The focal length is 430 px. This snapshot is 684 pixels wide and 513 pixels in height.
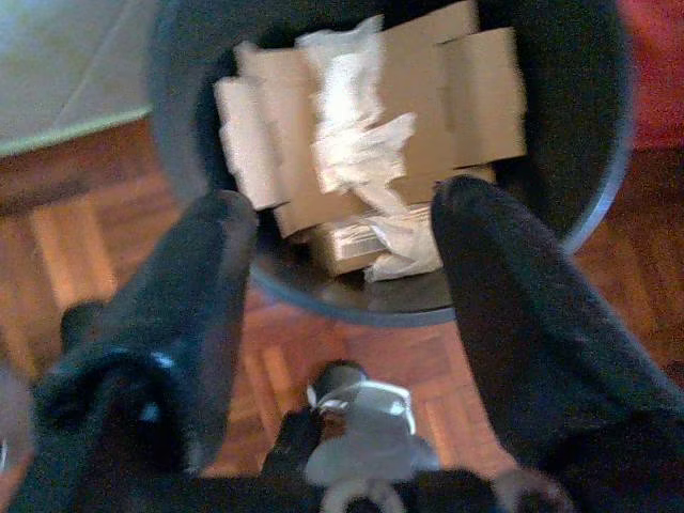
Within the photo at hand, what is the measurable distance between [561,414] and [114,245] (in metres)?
0.578

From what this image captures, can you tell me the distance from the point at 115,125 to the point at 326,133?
307mm

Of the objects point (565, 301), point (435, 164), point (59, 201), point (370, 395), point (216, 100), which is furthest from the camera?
point (59, 201)

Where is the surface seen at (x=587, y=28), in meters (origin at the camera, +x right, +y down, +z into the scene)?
(0.156, -0.141, 0.275)

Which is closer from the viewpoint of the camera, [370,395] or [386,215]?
[370,395]

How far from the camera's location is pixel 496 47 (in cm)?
34.0

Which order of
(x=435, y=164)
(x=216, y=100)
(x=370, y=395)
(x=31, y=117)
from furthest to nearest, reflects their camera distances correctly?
(x=31, y=117) → (x=435, y=164) → (x=216, y=100) → (x=370, y=395)

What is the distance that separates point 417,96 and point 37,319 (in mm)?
524

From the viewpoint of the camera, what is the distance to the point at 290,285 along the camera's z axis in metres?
0.268

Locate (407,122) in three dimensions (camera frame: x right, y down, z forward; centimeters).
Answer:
(5.8, -11.4, 38.6)

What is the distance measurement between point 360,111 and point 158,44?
0.188m

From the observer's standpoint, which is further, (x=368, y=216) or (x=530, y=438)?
(x=368, y=216)

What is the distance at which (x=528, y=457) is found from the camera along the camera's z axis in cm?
6.6

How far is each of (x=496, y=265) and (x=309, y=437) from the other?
0.723 ft

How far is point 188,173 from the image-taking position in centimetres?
27.4

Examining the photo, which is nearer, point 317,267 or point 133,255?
point 317,267

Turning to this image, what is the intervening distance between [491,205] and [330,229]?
12.05 inches

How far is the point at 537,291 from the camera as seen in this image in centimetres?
6.1

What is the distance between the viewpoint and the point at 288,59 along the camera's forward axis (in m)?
0.381

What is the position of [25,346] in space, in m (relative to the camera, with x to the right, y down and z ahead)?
(-0.396, 0.121, 0.538)

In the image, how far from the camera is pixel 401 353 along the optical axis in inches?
22.00

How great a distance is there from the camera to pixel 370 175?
1.296 ft

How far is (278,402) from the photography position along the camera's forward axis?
1.806 ft
